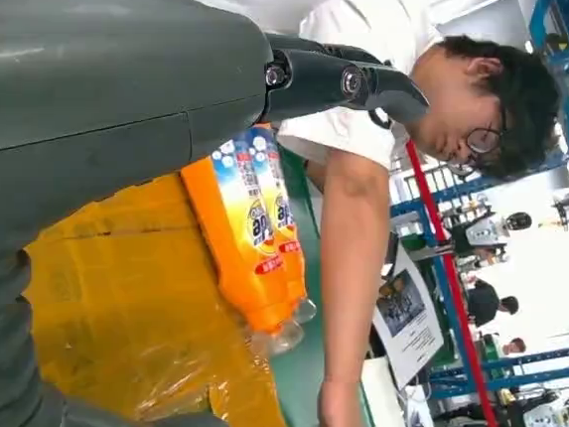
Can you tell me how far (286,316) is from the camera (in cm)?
48.1

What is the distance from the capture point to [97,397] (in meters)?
0.30

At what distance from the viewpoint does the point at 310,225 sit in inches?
32.41

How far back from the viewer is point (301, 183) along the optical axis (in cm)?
84.5
